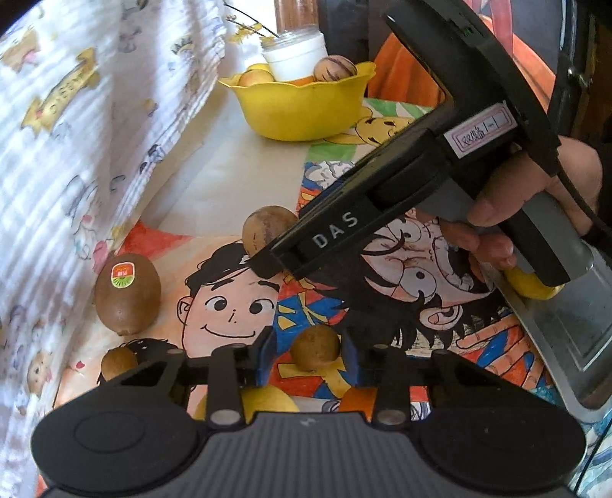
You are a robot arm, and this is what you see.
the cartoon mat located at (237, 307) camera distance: 0.199 meters
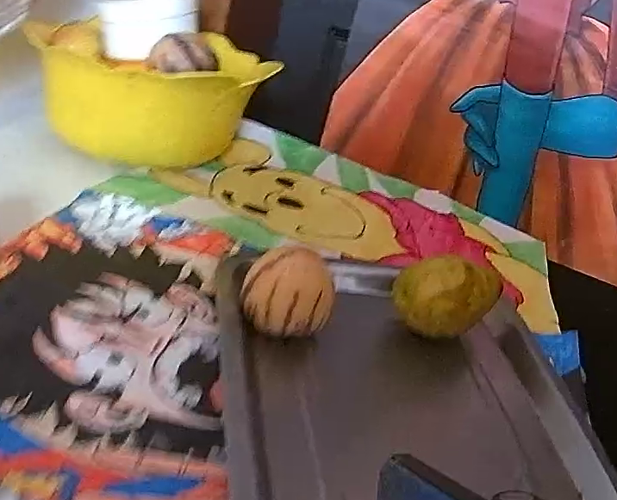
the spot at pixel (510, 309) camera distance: 0.417 meters
